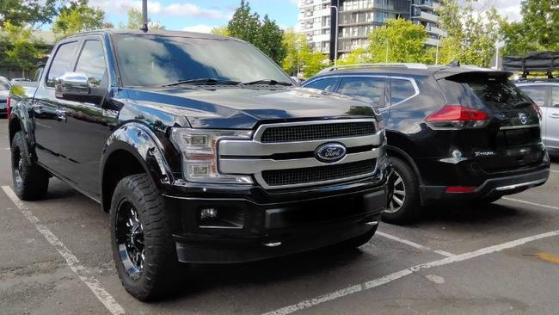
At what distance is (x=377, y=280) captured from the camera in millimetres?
4180

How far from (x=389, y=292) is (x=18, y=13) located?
35581mm

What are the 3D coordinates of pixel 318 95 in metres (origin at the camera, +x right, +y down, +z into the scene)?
(0.32, -0.51, 4.29)

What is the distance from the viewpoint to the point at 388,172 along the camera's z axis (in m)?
4.19

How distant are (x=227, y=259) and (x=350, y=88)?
3.85m

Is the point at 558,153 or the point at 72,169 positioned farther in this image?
the point at 558,153

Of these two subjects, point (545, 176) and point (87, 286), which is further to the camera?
point (545, 176)

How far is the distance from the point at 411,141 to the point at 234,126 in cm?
284

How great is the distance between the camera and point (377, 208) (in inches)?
154

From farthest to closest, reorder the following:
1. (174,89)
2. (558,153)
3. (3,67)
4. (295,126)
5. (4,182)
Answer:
(3,67) → (558,153) → (4,182) → (174,89) → (295,126)

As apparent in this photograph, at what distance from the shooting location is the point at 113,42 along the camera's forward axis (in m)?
4.66

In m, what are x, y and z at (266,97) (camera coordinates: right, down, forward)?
(-0.10, -0.44, 3.87)

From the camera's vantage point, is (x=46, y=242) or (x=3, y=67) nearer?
(x=46, y=242)

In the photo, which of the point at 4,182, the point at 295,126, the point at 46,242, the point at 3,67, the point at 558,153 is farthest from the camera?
the point at 3,67

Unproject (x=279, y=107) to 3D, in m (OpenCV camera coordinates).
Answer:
(0.00, -0.34, 3.57)

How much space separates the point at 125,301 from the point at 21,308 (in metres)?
0.69

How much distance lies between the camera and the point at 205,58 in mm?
4812

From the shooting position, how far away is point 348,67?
7.14 metres

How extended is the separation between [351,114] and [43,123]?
3.71 m

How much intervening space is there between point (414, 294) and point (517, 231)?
2299mm

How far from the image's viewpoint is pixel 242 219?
3.31 meters

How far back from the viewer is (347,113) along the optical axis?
3.81 m

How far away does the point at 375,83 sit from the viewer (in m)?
6.33
